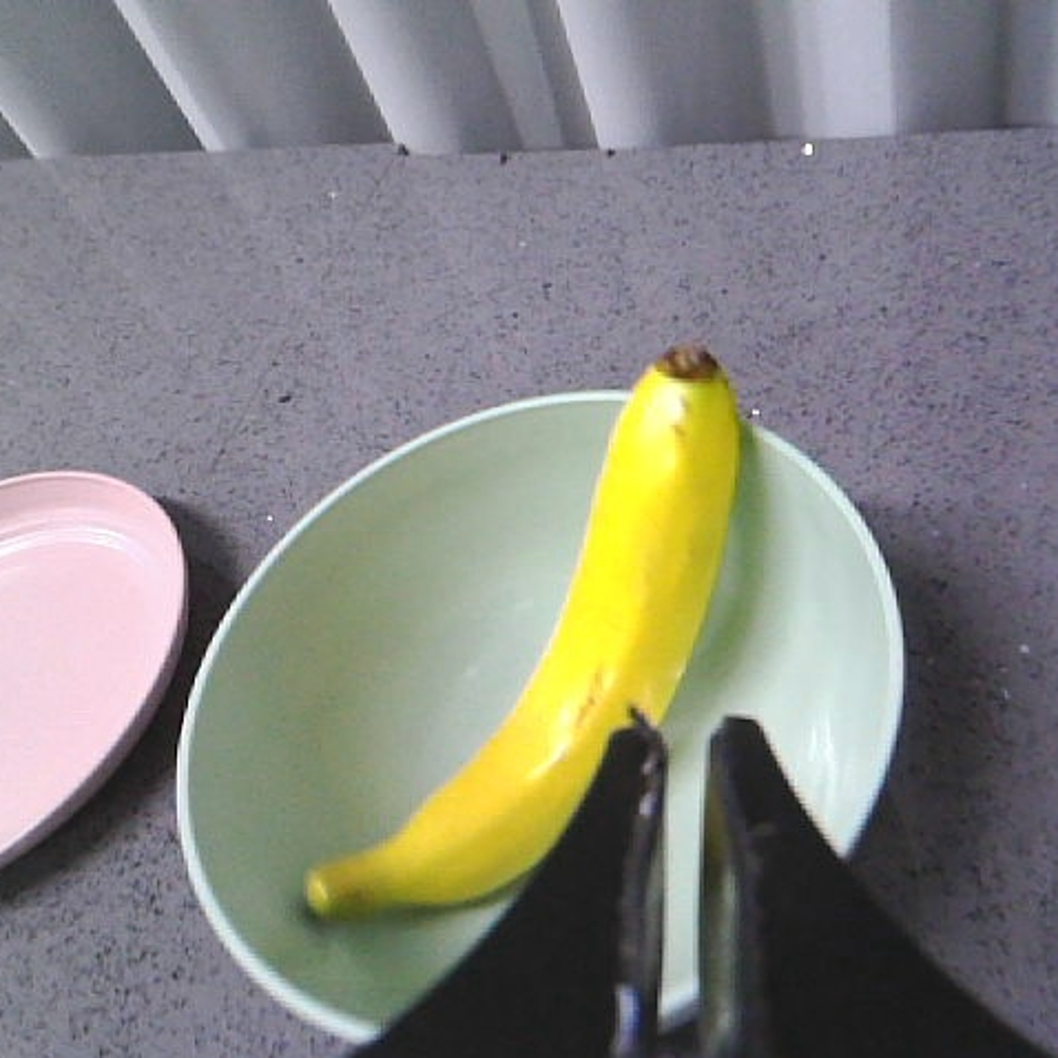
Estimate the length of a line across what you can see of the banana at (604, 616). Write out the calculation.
True size: about 16.6 cm
Endpoints: (411, 904), (738, 417)
Size in pixels = sqrt((738 - 411)^2 + (904 - 417)^2) = 587 px
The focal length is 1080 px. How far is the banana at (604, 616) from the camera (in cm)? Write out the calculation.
Depth = focal length * true size / size in pixels = 1080 * 16.6 / 587 = 30.5 cm
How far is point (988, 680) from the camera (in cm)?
36.2
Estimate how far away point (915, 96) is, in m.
0.549
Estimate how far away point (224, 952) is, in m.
0.353
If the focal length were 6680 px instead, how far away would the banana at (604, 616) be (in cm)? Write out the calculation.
Depth = focal length * true size / size in pixels = 6680 * 16.6 / 587 = 188.9 cm
